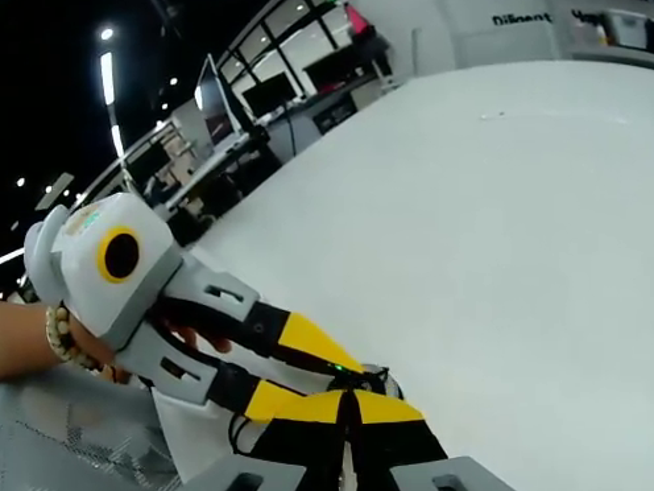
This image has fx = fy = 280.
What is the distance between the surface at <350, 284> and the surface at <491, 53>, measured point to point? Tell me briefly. I'd say 109.4 centimeters.
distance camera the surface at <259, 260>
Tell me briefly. Estimated at 33.8 centimeters.
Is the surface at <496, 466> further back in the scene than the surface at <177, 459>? No
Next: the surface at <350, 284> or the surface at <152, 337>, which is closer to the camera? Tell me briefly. The surface at <152, 337>, by the look of it.
